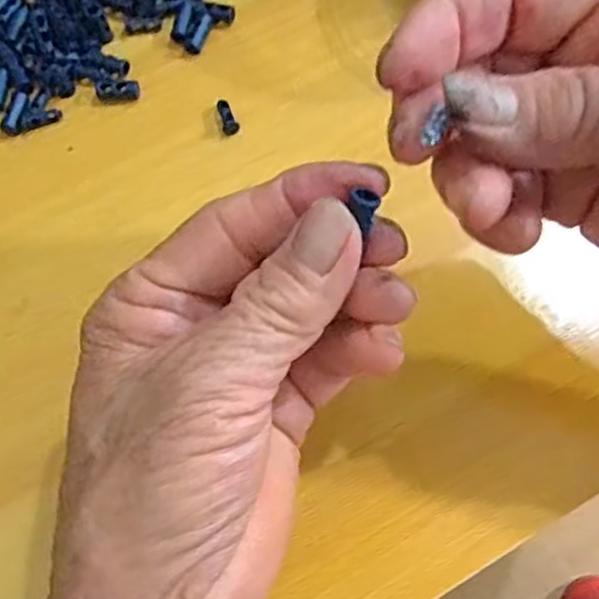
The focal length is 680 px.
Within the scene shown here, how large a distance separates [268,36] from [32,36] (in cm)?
10.6

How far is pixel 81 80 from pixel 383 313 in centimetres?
20.4

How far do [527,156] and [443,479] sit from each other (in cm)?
12.8

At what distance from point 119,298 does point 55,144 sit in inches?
5.75

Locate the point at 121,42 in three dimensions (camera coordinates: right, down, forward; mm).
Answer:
(-81, -117, 308)

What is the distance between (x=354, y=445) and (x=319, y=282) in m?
0.10

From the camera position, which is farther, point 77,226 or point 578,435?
point 77,226

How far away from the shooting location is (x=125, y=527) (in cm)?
15.0

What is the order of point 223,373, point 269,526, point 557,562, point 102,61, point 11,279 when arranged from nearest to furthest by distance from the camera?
1. point 223,373
2. point 269,526
3. point 11,279
4. point 102,61
5. point 557,562

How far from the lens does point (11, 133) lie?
293 mm

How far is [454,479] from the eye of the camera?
24.2 cm

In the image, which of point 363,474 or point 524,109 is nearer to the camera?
point 524,109

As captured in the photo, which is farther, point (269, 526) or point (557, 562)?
point (557, 562)

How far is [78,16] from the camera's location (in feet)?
1.00

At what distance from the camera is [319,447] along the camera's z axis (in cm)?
24.3

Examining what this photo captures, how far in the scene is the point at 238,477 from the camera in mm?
157

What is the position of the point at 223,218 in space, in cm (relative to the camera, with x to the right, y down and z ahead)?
(-1.9, -2.1, 17.5)

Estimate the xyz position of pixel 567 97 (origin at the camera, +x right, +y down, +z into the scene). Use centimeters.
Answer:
(6.1, -4.6, 15.4)

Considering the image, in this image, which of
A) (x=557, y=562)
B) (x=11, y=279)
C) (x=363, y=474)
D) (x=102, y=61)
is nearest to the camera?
(x=363, y=474)

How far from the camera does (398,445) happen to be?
0.802 ft

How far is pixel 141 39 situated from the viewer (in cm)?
30.9

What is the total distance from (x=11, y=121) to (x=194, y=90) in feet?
0.26

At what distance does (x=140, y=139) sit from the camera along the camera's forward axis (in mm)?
293
